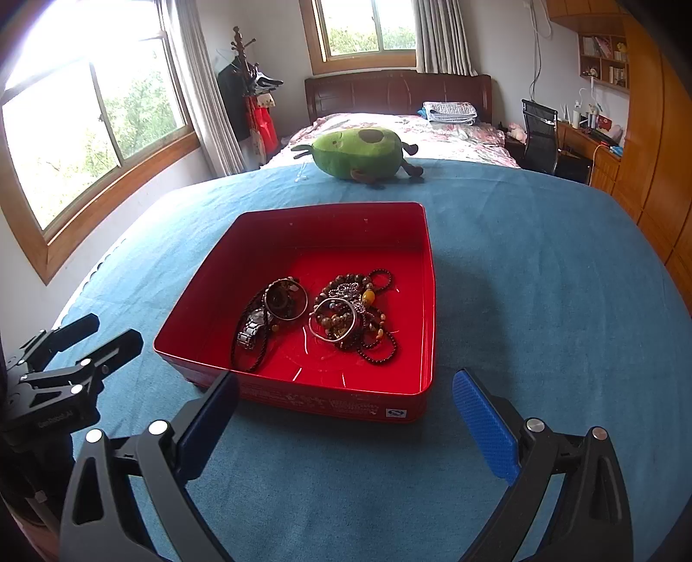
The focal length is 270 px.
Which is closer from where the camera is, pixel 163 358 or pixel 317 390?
pixel 317 390

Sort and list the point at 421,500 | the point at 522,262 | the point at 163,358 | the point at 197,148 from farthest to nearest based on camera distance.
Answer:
the point at 197,148, the point at 522,262, the point at 163,358, the point at 421,500

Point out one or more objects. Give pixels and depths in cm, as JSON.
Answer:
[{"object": "metal watch", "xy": [250, 331], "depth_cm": 27.0}]

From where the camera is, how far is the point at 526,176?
46.6cm

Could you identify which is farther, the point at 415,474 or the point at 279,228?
the point at 279,228

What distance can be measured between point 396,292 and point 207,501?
0.294 meters

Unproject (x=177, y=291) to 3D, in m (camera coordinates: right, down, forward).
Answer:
(-0.260, -0.006, 0.354)

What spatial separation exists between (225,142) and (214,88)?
0.479 metres

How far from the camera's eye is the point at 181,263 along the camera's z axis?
0.411 meters

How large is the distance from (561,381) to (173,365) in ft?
1.238

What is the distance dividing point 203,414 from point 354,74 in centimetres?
279.5

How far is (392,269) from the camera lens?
320 millimetres

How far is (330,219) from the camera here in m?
0.333

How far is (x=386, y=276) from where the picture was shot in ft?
1.025

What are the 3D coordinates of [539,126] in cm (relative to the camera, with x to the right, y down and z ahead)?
(147.0, -128.5, 129.9)

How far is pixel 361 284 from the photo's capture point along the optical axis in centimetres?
30.3

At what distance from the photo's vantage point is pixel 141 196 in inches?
46.74

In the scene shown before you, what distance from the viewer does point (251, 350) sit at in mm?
268
